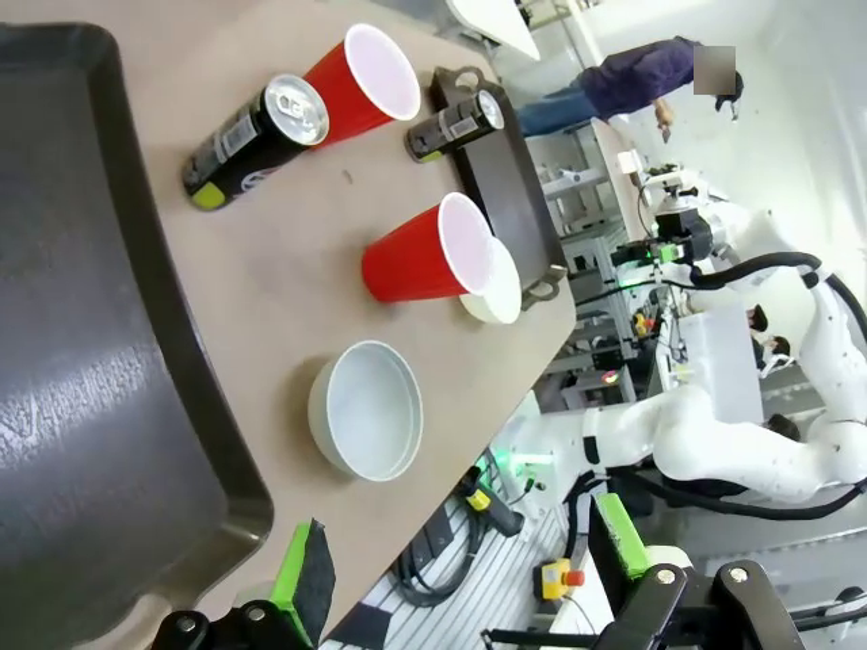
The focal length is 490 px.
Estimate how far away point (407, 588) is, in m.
0.625
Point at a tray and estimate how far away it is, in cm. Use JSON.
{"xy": [133, 494], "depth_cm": 25.2}
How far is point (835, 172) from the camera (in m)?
2.911
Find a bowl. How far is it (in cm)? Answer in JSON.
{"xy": [366, 398], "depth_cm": 42.3}
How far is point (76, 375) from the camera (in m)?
0.236
